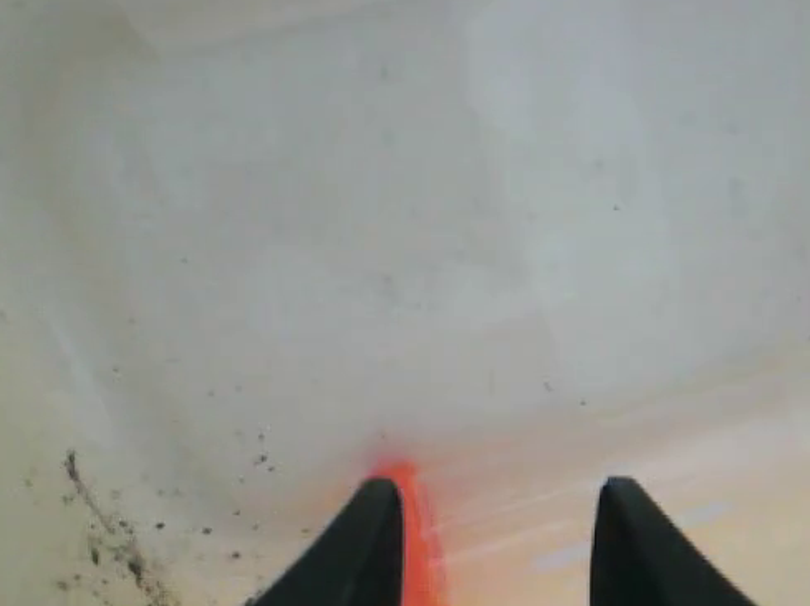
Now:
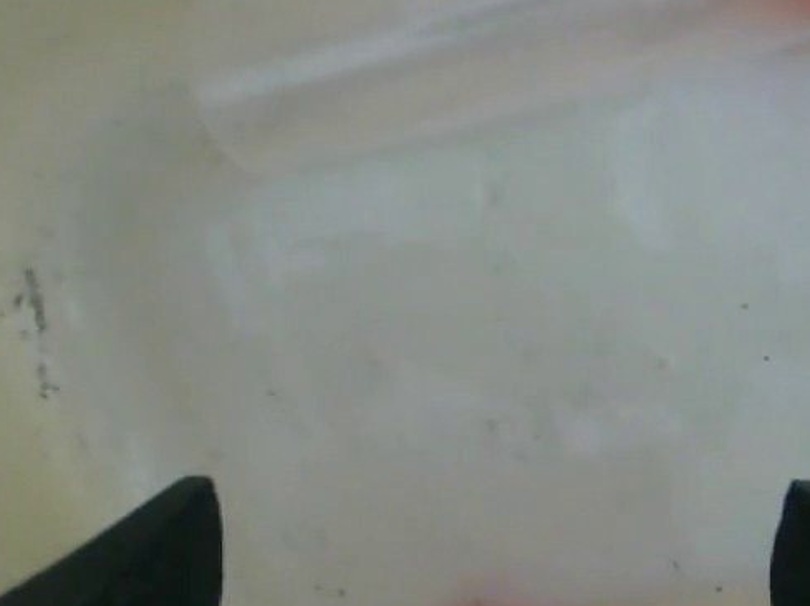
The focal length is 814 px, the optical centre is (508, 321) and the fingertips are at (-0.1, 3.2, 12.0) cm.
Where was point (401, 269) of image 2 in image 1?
[293, 143]
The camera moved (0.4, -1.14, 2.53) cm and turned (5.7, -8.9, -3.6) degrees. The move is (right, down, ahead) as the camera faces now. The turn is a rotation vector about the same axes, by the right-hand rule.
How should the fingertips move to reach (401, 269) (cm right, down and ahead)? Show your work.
Same point in image 1: (293, 143)
Lens distortion: small
With the camera's turn undone = (293, 143) rotated by (-5.7, 8.9, 3.6) degrees = (435, 221)
Parallax in y = 221 - 269 = -48 px
Pixels from centre = 221 - 321 = -100 px
Depth = (focal length · move down - pixels from centre · move ahead) / parallax = (814 · (-1.14) - (-100) · 2.53) / (-48) = (-927.96 - (-253)) / (-48) = -674.96 / (-48) = 14.1 cm
Right of the camera = (x - centre x) · depth / focal length = (401 - 508) · 14.1 / 814 = -1.9 cm
Down from the camera = (y - centre y) · depth / focal length = (269 - 321) · 14.1 / 814 = -0.9 cm
From the fingertips = (right, down, depth) - fingertips = (-1.9, -0.9, 14.1) - (-0.1, 3.2, 12.0) = (-1.8, -4.1, 2.1) cm
Is that point where the fingertips would close? no
